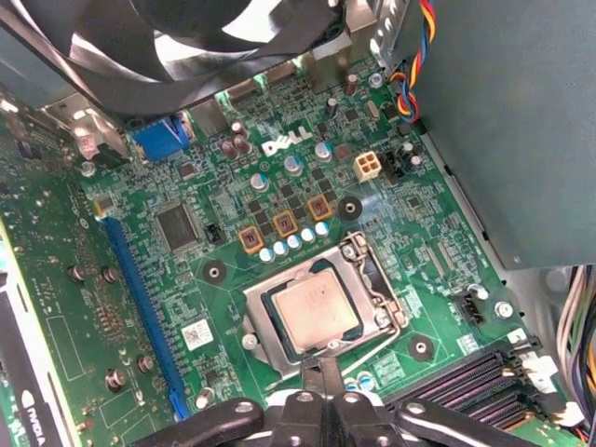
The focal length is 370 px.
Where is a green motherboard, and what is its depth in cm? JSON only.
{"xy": [184, 209], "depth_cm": 18.7}
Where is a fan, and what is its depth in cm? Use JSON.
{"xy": [108, 41], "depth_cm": 10.8}
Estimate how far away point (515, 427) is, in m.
0.157
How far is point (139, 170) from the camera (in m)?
0.192
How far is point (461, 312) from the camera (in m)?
0.174
